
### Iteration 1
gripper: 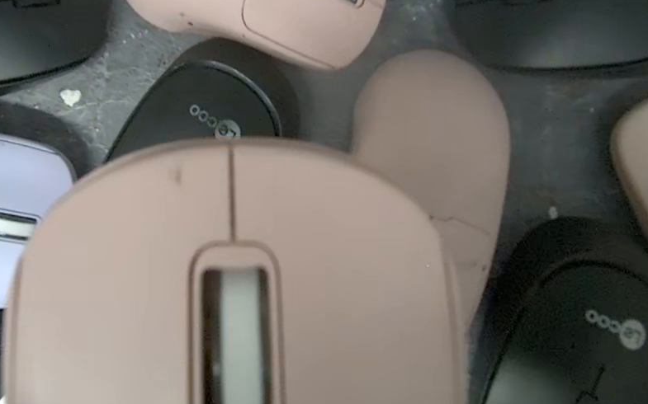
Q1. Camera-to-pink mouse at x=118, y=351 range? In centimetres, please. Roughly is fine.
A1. around 7 cm

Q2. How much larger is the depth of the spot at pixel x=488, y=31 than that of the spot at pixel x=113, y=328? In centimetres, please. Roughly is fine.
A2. around 15 cm

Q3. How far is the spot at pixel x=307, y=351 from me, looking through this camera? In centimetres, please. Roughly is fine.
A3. around 7 cm

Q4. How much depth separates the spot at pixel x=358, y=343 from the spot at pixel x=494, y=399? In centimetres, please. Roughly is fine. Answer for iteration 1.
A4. around 15 cm


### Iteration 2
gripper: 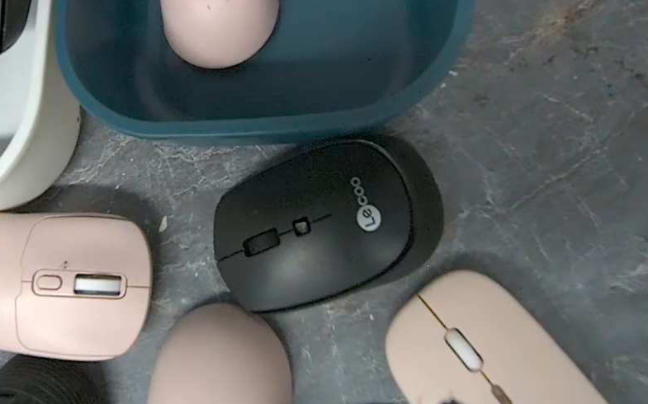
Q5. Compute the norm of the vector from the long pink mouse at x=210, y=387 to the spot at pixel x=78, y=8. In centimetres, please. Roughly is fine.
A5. around 15 cm

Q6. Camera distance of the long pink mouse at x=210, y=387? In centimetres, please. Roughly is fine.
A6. around 22 cm

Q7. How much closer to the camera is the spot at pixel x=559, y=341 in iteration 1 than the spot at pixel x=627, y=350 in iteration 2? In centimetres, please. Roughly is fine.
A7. 3 cm

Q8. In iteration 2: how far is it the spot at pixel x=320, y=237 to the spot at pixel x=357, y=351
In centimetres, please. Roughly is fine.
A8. around 5 cm


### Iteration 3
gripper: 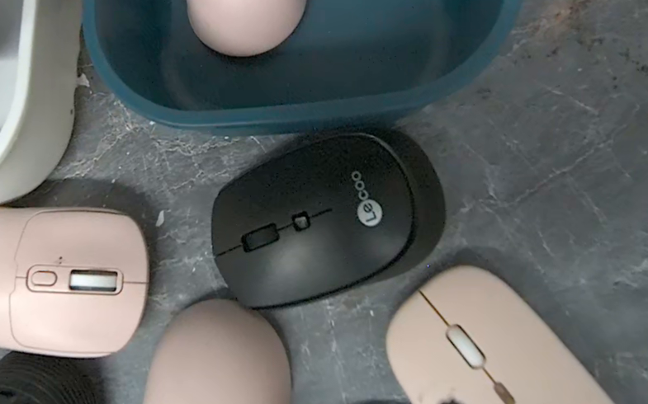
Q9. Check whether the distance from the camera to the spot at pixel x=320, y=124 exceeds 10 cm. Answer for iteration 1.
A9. yes


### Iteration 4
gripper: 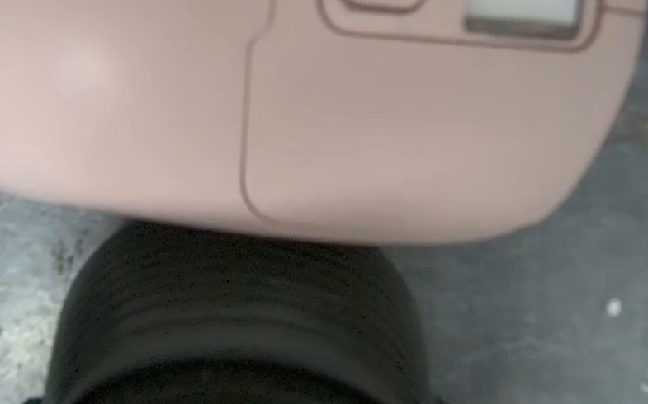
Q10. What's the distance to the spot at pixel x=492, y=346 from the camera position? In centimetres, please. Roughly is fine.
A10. around 10 cm

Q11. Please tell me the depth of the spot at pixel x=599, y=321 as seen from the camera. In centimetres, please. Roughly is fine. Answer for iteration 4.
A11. around 11 cm

